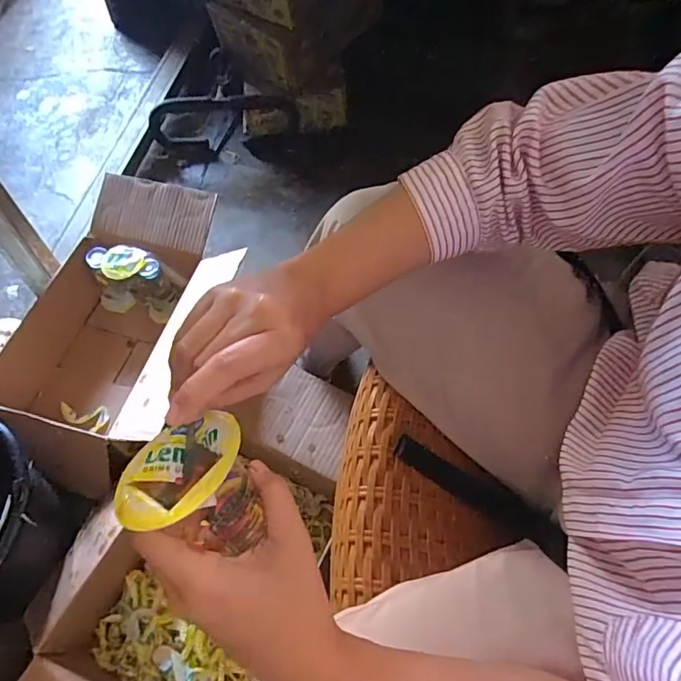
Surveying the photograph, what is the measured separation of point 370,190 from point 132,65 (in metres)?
1.182

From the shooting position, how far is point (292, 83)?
3.692 ft

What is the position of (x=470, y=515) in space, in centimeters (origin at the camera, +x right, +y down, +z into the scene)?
(11.6, 15.6, 46.2)

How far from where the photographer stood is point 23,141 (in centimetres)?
119.4

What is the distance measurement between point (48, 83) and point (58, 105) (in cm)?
11.3

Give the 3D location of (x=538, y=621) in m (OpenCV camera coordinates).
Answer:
(0.129, 0.183, 0.342)

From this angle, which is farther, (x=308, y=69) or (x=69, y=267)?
(x=308, y=69)

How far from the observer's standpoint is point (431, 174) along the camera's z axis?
342 millimetres

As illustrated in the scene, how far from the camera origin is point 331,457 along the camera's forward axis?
2.200 feet

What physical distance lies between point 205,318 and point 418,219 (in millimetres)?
166

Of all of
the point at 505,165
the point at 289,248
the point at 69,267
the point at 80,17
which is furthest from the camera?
the point at 80,17

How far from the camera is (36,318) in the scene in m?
0.889

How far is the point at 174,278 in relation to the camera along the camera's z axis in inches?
34.95

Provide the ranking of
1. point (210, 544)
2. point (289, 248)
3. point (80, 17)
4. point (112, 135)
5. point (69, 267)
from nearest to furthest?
point (210, 544), point (69, 267), point (289, 248), point (112, 135), point (80, 17)

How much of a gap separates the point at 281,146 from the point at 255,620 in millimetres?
1065

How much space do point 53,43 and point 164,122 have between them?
59.4cm

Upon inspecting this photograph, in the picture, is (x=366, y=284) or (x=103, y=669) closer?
(x=366, y=284)

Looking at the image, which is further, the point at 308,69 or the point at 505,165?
the point at 308,69

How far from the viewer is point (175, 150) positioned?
1.151 meters

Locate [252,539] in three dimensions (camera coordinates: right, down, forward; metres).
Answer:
(-0.046, 0.103, 0.263)

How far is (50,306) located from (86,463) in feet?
1.027

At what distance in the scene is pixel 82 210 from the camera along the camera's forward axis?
3.305ft

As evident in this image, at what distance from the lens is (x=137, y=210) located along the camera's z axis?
2.816ft
